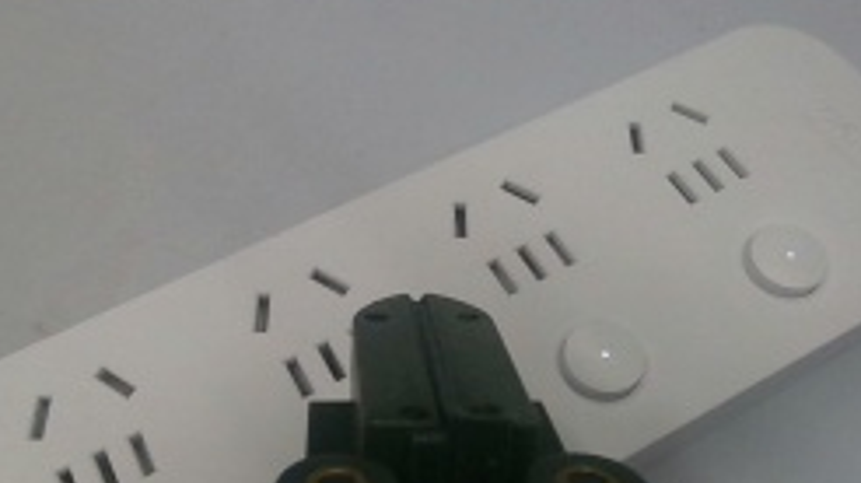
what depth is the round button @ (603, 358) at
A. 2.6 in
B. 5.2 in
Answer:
B
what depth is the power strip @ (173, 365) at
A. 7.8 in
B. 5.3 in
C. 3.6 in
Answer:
B
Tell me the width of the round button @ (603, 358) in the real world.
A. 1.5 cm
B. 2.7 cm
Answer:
A
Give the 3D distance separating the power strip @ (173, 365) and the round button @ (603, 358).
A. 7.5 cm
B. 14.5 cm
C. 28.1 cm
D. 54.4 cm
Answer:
A
